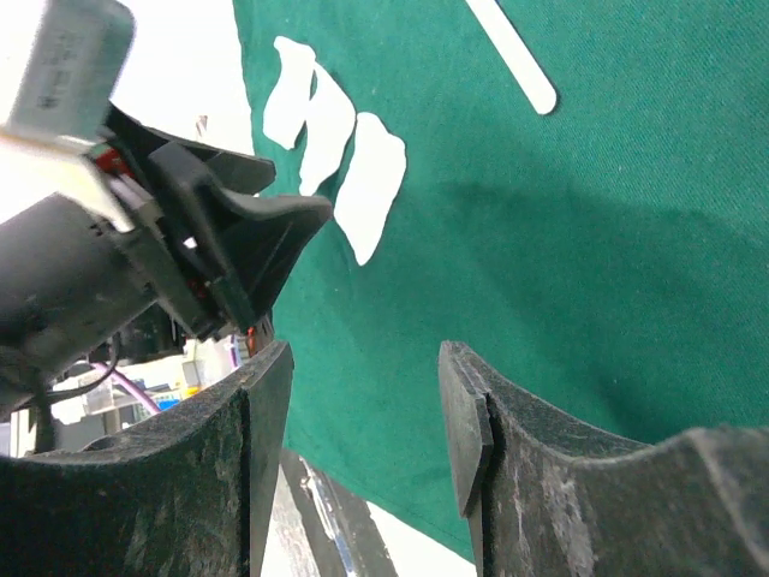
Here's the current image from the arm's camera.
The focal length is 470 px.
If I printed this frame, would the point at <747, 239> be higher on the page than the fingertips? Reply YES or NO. YES
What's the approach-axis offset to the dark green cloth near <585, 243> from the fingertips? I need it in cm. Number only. 2.6
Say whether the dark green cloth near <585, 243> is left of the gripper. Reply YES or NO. NO
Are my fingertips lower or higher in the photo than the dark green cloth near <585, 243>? lower
